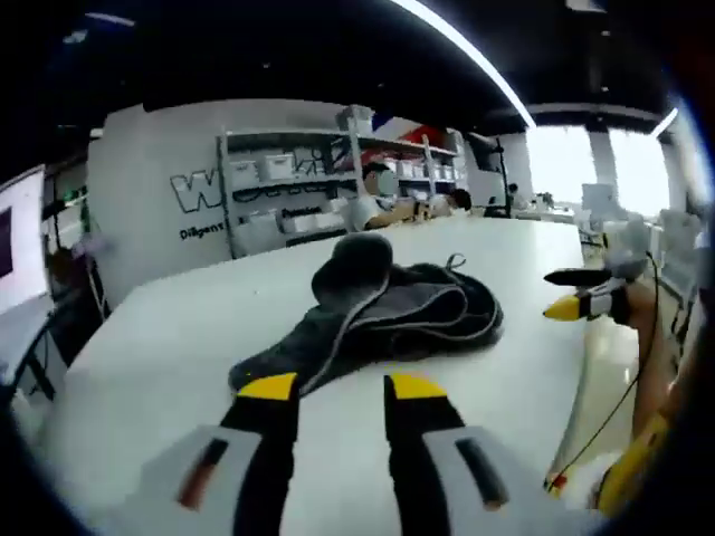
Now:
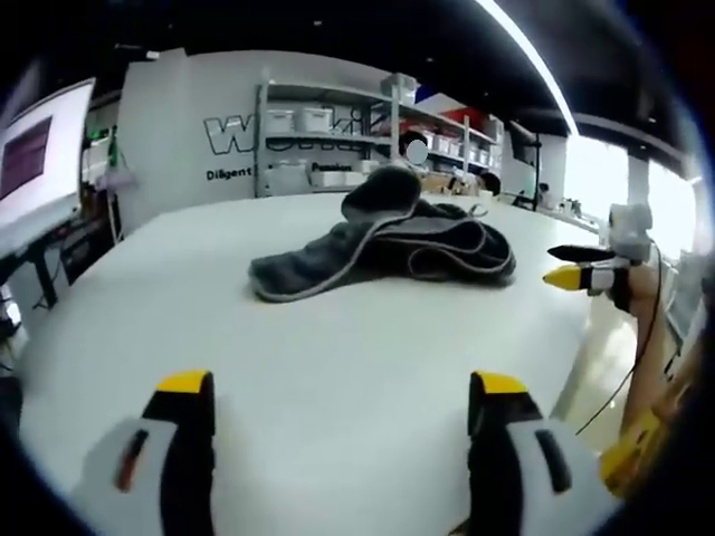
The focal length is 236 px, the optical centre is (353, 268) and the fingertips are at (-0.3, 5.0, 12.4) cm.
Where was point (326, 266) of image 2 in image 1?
[305, 368]
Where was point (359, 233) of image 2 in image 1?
[333, 328]
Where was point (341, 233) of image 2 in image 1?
[314, 327]
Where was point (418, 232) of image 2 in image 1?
[395, 316]
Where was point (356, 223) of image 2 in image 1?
[329, 315]
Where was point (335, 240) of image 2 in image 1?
[310, 338]
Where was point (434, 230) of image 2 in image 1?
[412, 309]
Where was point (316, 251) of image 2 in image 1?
[295, 352]
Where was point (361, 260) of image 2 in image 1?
[340, 354]
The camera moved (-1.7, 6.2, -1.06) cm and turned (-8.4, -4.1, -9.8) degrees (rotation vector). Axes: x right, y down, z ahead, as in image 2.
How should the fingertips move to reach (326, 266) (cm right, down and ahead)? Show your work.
In image 1: (305, 368)
Lens distortion: too large to triangulate
Estimated depth ≈ 25.0 cm
Right of the camera = (x - centre x) · depth / focal length = (326 - 353) · 25.0 / 236 = -2.9 cm
Down from the camera = (y - centre y) · depth / focal length = (266 - 268) · 25.0 / 236 = -0.2 cm
From the fingertips = (right, down, depth) - fingertips = (-2.9, -0.2, 25.0) - (-0.3, 5.0, 12.4) = (-2.6, -5.2, 12.6) cm
Between the fingers? no
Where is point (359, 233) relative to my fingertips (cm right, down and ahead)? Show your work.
In image 1: (333, 328)
Lens distortion: small
With the camera's turn undone = (333, 328) rotated by (8.4, 4.1, 9.8) degrees = (343, 290)
Parallax in y = 290 - 233 = 57 px
Pixels from centre = 290 - 268 = 22 px
Depth = (focal length · move down - pixels from centre · move ahead) / parallax = (236 · 6.2 - 22 · (-1.06)) / 57 = (1463.2 - (-23.32)) / 57 = 1486.52 / 57 = 26.1 cm
Right of the camera = (x - centre x) · depth / focal length = (359 - 353) · 26.1 / 236 = 0.7 cm
Down from the camera = (y - centre y) · depth / focal length = (233 - 268) · 26.1 / 236 = -3.9 cm
From the fingertips = (right, down, depth) - fingertips = (0.7, -3.9, 26.1) - (-0.3, 5.0, 12.4) = (1.0, -8.9, 13.7) cm
Between the fingers? no
